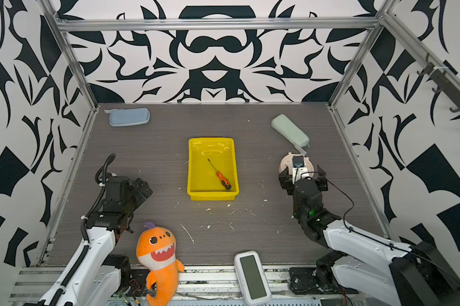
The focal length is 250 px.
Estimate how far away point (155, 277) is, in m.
0.72
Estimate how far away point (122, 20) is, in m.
0.95
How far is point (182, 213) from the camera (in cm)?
89.8
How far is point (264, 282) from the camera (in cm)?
71.3
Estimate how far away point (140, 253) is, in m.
0.74
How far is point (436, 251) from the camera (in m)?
0.45
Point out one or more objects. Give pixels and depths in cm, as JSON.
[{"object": "orange shark plush toy", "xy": [156, 246], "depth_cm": 74.1}]
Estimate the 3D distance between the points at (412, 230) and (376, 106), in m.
0.45
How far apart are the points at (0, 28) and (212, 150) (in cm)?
79.5
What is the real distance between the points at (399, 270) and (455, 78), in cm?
55.5
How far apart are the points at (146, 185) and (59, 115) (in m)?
0.50
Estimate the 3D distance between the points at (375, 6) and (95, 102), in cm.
125.6
